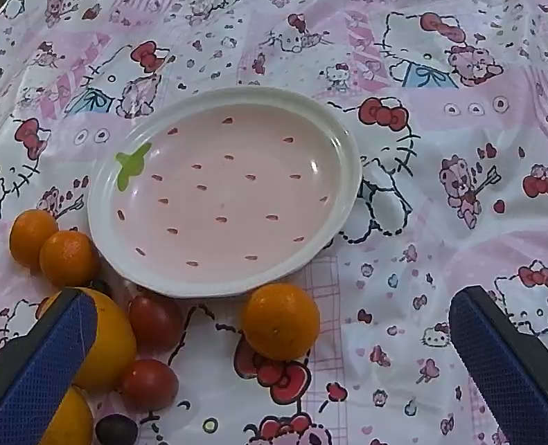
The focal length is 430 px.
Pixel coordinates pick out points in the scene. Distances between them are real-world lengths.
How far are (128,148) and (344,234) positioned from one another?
0.188m

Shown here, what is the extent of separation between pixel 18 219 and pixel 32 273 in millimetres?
42

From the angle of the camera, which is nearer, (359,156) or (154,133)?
(359,156)

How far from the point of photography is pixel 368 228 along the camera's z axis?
0.913ft

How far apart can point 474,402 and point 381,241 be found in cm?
11.9

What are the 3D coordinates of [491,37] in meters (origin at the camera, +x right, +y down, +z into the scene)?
(0.221, -0.180, 0.362)

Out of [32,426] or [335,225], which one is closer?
[32,426]

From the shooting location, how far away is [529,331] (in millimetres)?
210

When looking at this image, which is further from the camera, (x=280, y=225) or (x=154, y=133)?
(x=154, y=133)

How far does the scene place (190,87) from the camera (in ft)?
1.285

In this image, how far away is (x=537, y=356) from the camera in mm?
75

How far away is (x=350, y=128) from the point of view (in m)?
0.329

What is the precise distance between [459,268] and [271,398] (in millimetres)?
140

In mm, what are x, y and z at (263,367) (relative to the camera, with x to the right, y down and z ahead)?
(-6, 83, 234)

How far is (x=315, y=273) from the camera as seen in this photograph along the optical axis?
0.263 meters

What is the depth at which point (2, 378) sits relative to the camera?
7.1cm

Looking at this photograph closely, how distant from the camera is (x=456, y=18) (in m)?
0.391
